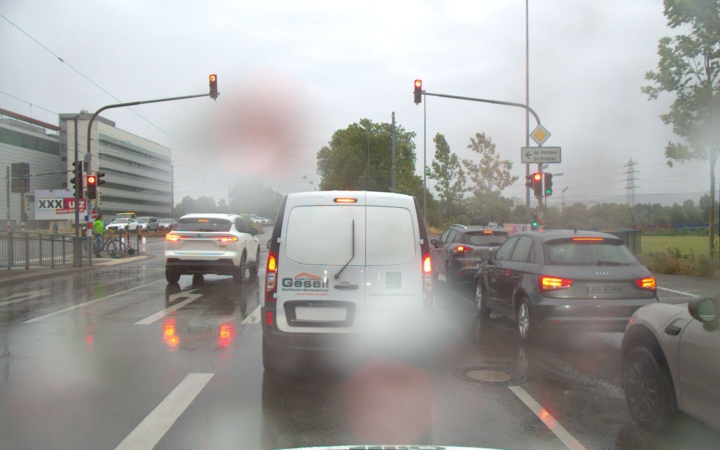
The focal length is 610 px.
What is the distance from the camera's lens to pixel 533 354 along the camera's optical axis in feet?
23.7

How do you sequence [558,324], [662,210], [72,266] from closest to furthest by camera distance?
1. [558,324]
2. [72,266]
3. [662,210]

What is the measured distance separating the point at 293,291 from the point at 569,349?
11.4ft

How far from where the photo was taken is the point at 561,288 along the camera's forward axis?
7.36 m

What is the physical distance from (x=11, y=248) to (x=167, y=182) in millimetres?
4804

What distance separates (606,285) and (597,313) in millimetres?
356

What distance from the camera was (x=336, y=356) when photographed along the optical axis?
18.5 feet

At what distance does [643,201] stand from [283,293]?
65.0ft

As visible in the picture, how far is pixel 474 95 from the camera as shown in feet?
76.7

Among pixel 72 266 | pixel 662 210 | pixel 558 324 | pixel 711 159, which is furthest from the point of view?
pixel 662 210

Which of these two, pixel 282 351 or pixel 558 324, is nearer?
pixel 282 351

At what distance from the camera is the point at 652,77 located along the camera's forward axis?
17212 millimetres

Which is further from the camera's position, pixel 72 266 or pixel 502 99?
pixel 502 99

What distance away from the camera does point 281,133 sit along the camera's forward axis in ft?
19.1

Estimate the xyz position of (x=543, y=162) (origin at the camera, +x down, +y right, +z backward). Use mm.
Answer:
(-2155, 6784, -23152)

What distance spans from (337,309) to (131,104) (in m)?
19.7

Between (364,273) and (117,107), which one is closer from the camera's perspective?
(364,273)

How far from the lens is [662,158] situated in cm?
2186

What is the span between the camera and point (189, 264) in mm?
14035

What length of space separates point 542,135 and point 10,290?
18.2 m

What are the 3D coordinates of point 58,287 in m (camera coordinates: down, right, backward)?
(1.85, -8.99, -17.69)

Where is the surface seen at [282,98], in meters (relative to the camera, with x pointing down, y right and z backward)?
(-1.11, -0.79, -5.73)

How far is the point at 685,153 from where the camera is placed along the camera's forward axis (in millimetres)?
16901
